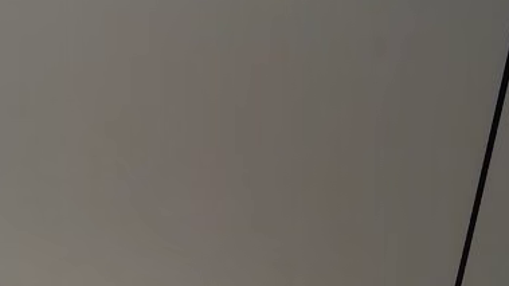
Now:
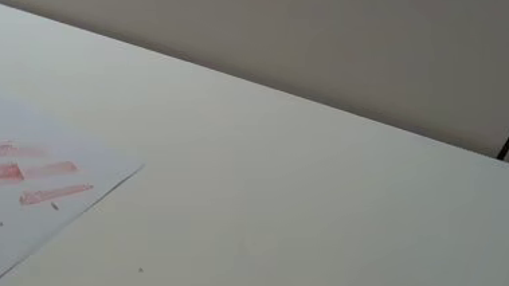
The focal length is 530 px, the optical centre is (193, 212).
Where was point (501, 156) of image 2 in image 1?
out of view
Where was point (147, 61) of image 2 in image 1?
out of view
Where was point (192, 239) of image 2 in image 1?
out of view
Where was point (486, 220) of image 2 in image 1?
out of view
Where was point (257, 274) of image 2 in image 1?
out of view
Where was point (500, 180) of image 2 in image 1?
out of view
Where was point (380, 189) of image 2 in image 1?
out of view
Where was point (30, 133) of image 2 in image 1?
out of view
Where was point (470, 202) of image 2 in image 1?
out of view
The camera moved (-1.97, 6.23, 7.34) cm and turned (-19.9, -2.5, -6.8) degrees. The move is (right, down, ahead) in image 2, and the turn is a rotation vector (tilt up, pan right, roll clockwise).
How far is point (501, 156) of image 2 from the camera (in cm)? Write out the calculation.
Same point in image 1: out of view, so can't triangulate
Estimated depth ≈ 40.7 cm
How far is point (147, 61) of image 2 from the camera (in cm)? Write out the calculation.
Same point in image 1: out of view, so can't triangulate
Estimated depth ≈ 43.9 cm
